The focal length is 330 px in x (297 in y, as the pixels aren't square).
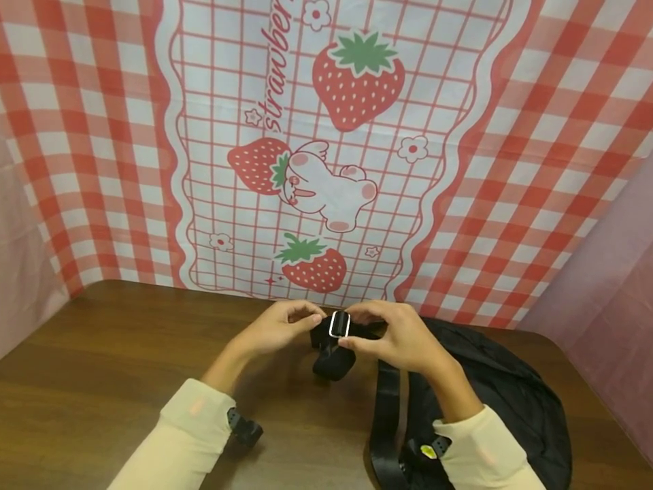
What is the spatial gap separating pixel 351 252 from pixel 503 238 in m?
0.277

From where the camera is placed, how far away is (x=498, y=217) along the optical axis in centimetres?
59.3

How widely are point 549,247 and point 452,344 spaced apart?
26.5 cm

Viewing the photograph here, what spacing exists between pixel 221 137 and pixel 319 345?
1.396 ft

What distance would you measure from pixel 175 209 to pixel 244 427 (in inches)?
16.38

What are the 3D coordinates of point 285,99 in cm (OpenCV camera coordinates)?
(-5.9, -23.2, 47.2)

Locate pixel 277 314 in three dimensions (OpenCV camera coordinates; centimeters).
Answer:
(-7.4, 11.4, 48.8)

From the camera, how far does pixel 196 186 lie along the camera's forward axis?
56.7 centimetres

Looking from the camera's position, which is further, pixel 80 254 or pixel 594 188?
pixel 80 254

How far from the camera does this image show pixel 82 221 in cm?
61.4

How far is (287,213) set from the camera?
1.935 feet

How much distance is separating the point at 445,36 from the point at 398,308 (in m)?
0.388

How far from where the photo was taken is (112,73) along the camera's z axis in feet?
1.545

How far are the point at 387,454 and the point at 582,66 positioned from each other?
635 millimetres

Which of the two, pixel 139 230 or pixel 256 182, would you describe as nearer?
pixel 256 182

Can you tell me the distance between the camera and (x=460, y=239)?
24.36 inches

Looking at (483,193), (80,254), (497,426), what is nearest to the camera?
(497,426)

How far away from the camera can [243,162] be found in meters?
0.536

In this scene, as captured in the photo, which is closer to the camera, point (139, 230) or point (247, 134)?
point (247, 134)

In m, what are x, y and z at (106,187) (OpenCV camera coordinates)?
(-0.397, -0.115, 0.582)

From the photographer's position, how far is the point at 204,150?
0.524 metres

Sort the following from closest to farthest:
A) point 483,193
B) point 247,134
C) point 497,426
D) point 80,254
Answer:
point 497,426
point 247,134
point 483,193
point 80,254

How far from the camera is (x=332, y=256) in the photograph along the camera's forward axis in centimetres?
63.9
